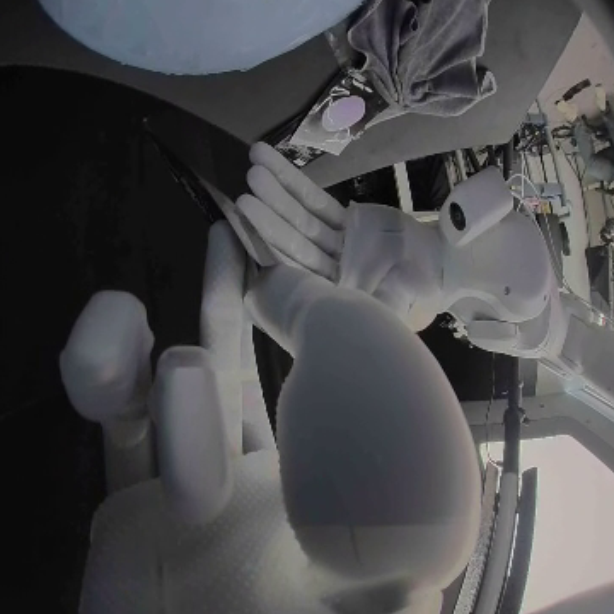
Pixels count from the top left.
Find out if the spot at pixel (452, 167) is farther than 3000 mm from the camera
no
Checking: how far is the spot at pixel (362, 123) from my camera right now? In millimeters, please.
about 402 mm
Guess how far the spot at pixel (449, 128) is from the lens. In millimeters, please.
about 440 mm
Report the depth value at the spot at pixel (345, 110). In millimeters, please.
about 362 mm
Along the camera's optical axis, how much farther is the spot at pixel (417, 171) than the spot at pixel (353, 133)? In millimeters, please.
about 1431 mm
